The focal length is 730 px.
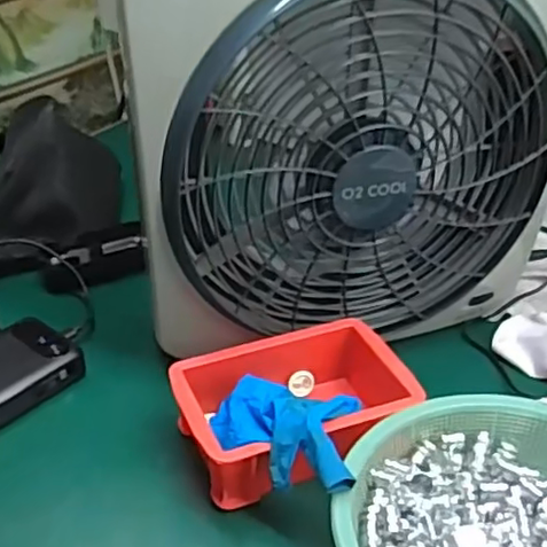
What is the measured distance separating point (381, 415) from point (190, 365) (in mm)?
134

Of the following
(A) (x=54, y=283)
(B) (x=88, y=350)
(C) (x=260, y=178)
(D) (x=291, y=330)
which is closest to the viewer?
(C) (x=260, y=178)

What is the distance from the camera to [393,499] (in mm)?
411

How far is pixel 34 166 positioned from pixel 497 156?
0.408m

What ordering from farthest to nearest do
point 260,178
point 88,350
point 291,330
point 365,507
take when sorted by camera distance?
point 88,350 > point 291,330 > point 260,178 > point 365,507

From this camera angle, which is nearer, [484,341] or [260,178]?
[260,178]

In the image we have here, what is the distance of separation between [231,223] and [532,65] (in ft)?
0.704

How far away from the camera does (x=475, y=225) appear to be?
0.544m

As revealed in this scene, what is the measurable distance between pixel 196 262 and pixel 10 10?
162.3 centimetres

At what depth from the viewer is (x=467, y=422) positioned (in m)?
0.458

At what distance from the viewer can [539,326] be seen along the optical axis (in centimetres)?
60.6

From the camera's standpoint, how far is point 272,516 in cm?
45.0

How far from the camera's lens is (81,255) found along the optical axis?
65.5cm

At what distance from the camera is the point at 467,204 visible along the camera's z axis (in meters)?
0.531

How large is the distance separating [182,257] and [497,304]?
0.917ft

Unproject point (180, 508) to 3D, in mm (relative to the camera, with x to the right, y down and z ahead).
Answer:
(-61, 154, 459)

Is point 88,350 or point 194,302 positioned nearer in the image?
point 194,302

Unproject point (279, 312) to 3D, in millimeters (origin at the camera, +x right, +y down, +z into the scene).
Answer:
(4, 29, 531)

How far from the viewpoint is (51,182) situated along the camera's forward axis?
0.686 m

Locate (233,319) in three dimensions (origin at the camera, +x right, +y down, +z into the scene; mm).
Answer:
(-30, 34, 528)

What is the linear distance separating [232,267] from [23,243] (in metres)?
0.264

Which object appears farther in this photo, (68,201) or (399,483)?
(68,201)

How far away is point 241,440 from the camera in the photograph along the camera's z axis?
43.5 centimetres
